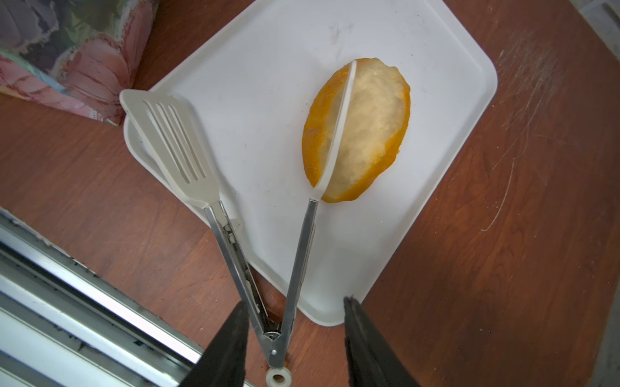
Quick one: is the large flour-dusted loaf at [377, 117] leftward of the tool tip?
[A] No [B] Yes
A
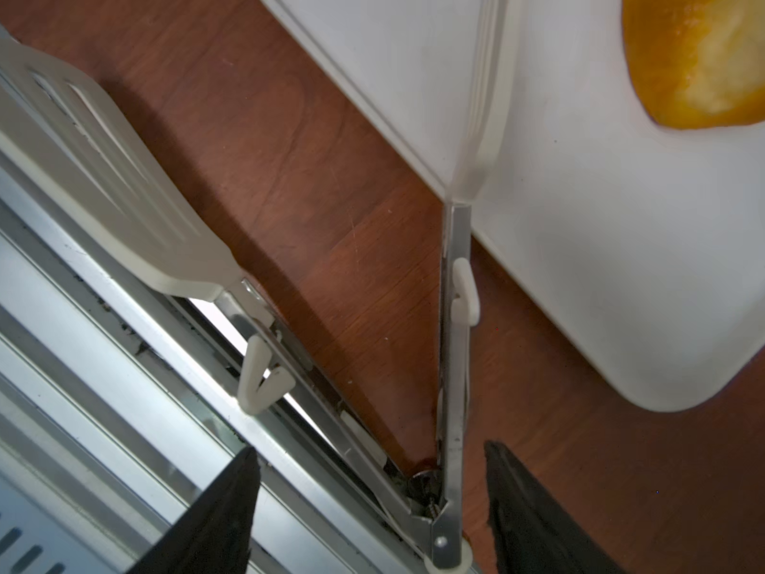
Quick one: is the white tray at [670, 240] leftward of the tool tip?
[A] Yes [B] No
B
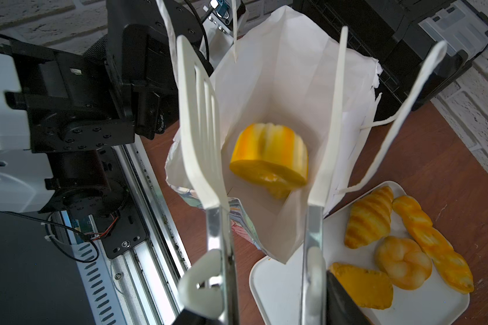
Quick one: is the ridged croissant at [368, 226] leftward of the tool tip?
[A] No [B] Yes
A
